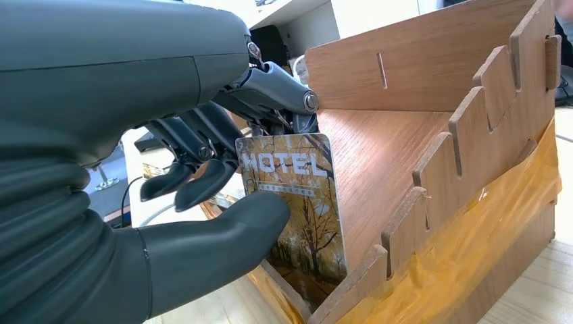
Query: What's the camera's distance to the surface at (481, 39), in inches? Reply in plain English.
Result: The depth is 7.5 in.
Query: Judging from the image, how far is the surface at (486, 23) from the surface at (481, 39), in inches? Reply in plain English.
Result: Around 0.4 in.
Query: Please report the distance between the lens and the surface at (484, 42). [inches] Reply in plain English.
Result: About 7.5 in from the camera.
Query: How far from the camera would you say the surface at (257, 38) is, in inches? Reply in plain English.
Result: 34.4 in or so.
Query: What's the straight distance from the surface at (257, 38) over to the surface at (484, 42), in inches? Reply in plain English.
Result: Estimated: 30.6 in.
